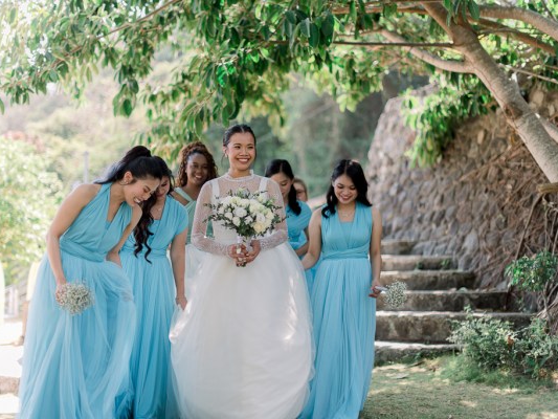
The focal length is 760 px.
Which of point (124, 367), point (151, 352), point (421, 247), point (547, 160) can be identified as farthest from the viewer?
point (421, 247)

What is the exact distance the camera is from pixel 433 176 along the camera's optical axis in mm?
10980

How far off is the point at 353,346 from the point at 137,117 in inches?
827

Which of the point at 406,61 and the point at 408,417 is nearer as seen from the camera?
the point at 408,417

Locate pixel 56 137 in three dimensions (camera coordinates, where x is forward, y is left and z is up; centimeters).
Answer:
(2718, 795, 256)

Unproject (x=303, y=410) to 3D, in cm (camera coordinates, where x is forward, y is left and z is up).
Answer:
(533, -17, -140)

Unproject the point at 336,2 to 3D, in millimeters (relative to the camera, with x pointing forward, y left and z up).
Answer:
(5709, -431, 1546)

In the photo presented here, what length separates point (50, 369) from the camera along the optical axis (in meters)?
4.31

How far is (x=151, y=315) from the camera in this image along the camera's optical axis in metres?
5.39

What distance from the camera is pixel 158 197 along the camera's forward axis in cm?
552

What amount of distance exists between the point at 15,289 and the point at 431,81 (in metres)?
12.5

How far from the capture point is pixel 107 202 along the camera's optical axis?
4.51 meters

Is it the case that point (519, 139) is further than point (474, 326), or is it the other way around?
point (519, 139)

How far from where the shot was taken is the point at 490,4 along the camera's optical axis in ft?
23.0

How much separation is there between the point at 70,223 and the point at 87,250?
0.80ft

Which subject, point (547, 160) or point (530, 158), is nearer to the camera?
point (547, 160)

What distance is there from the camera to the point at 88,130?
28.6 m

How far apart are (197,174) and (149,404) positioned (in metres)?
1.96

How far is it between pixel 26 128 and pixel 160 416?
83.1 ft

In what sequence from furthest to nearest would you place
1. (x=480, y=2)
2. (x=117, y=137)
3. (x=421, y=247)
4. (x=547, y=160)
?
(x=117, y=137)
(x=421, y=247)
(x=480, y=2)
(x=547, y=160)

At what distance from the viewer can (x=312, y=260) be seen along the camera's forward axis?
5.91 metres

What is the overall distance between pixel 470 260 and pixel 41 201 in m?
7.49

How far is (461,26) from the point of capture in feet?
21.9
